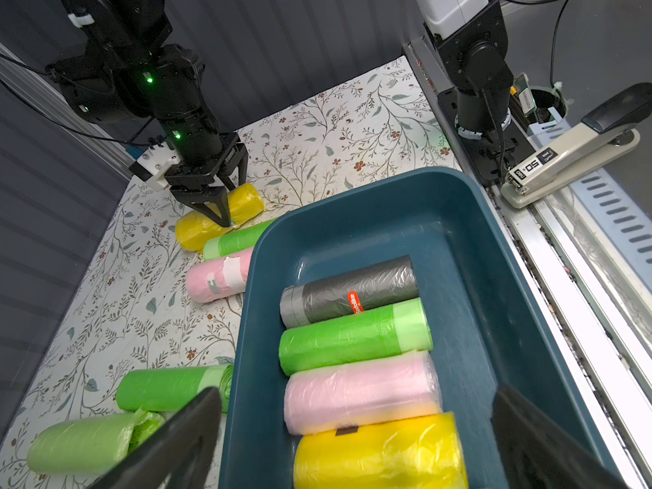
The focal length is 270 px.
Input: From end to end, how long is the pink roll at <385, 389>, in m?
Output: Approximately 0.128 m
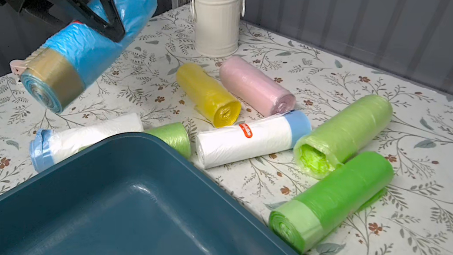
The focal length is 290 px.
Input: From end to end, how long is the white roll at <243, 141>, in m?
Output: Approximately 0.149 m
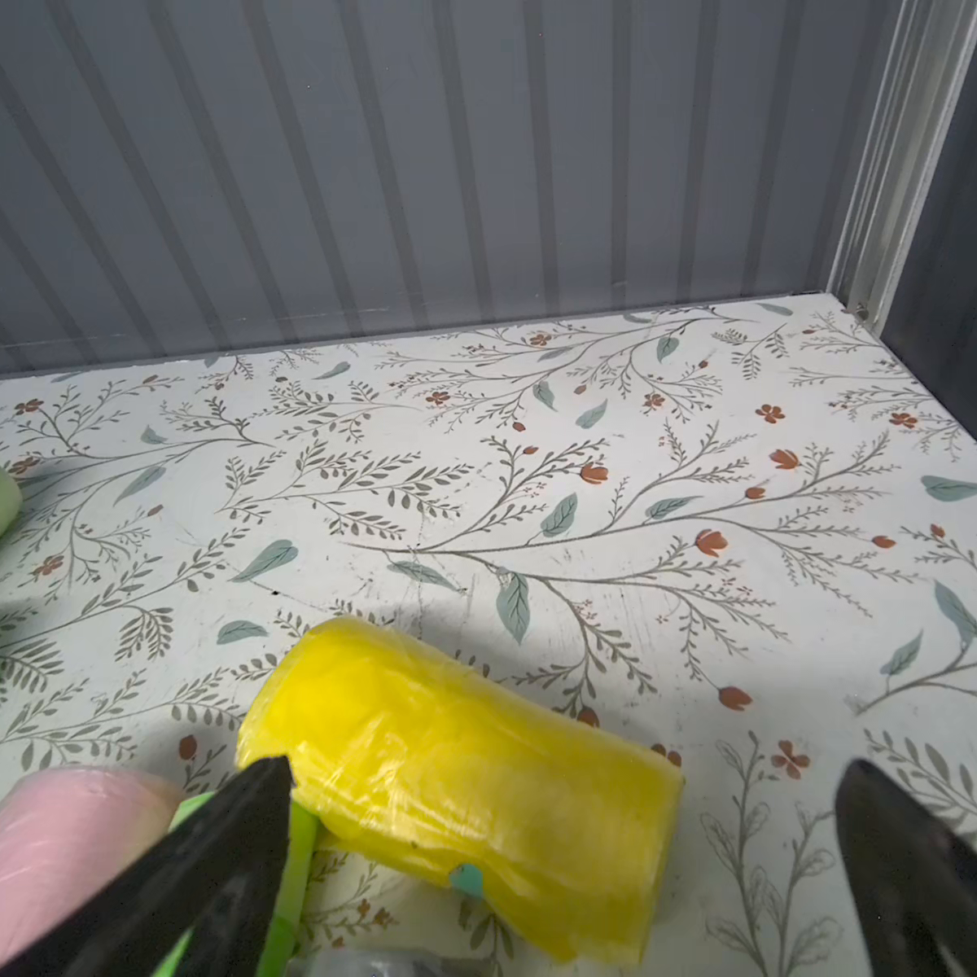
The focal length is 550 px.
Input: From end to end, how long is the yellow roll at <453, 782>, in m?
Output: Approximately 0.131 m
